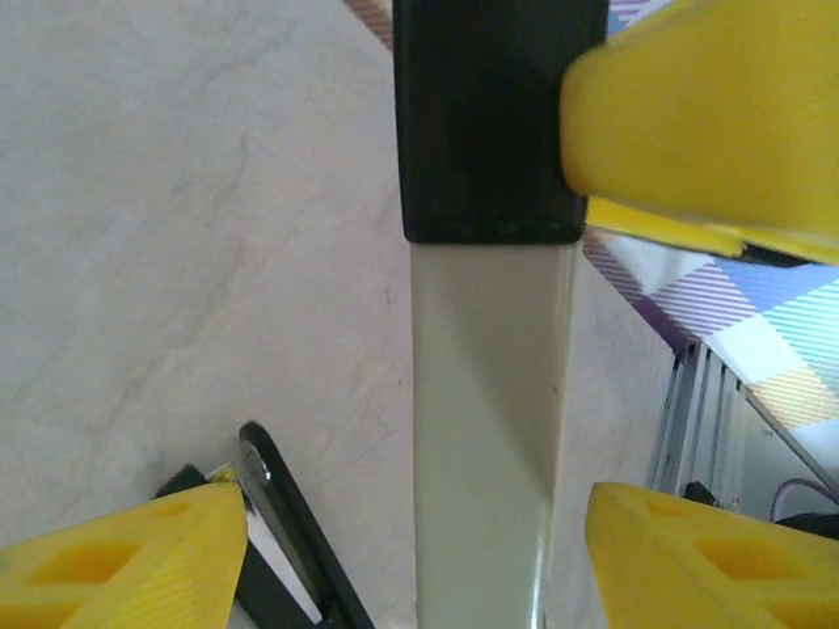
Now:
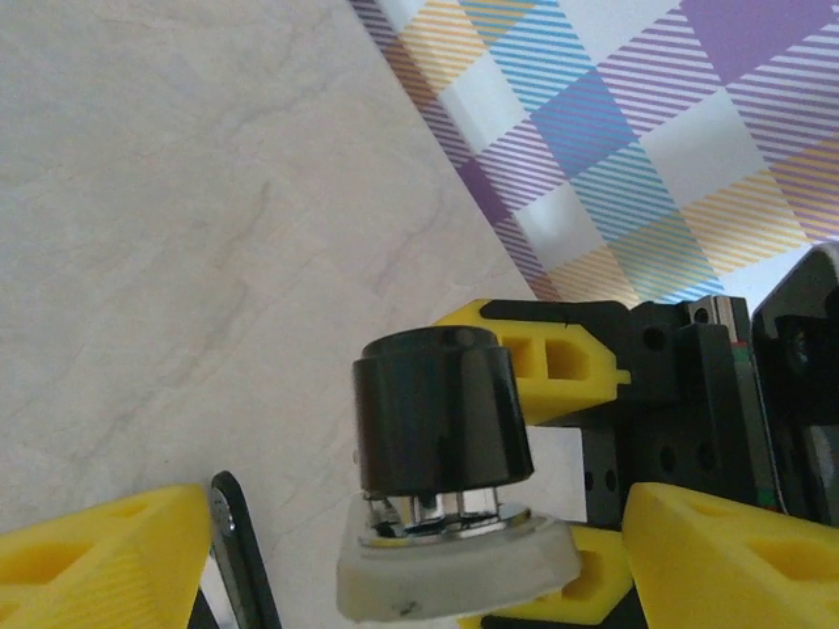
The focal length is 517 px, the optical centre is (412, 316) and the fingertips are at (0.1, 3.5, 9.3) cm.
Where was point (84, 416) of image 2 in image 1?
[93, 386]
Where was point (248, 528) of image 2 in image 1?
[287, 478]
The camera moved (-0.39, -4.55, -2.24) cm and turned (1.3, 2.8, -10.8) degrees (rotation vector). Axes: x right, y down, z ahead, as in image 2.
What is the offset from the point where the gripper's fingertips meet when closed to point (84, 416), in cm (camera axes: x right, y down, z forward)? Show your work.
Same point in image 1: (93, 386)
Lens distortion: small
Without the rotation = (93, 386) rotated by (-1.3, -2.8, 10.8) degrees = (47, 335)
Disparity in y = 335 − 416 = -81 px
Pixels from centre = 335 − 316 = 19 px
Depth = (focal length × move down − pixels from centre × move ahead) / disparity = (517 × (-4.55) − 19 × (-2.24)) / (-81) = (-2352.35 − (-42.56)) / (-81) = -2309.79 / (-81) = 28.5 cm
Right of the camera ≈ -18.3 cm
Down from the camera ≈ 5.6 cm
From the fingertips = (right, down, depth) − fingertips = (-18.3, 5.6, 28.5) − (0.1, 3.5, 9.3) = (-18.4, 2.1, 19.2) cm
If I closed now, would that point be between the fingertips? no
